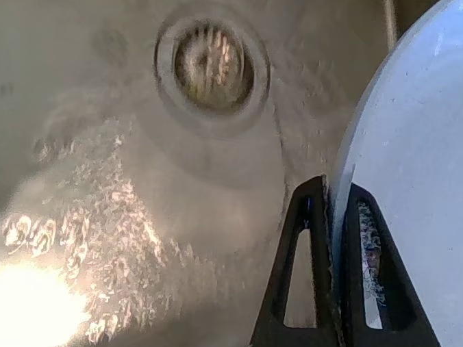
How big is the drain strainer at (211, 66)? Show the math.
Actual span ~ 11.7 cm
Opposite edges: (211, 3), (211, 137)
Span in the image = 137 - 3 = 134 px
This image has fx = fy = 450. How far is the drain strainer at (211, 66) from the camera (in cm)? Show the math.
Depth = focal length * actual span / span in the image = 450 * 11.7 / 134 = 39.3 cm
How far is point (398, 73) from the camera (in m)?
0.141
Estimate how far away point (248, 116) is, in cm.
42.1
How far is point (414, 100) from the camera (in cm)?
15.9
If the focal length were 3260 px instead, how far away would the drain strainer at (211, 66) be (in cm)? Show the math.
Depth = focal length * actual span / span in the image = 3260 * 11.7 / 134 = 284.6 cm
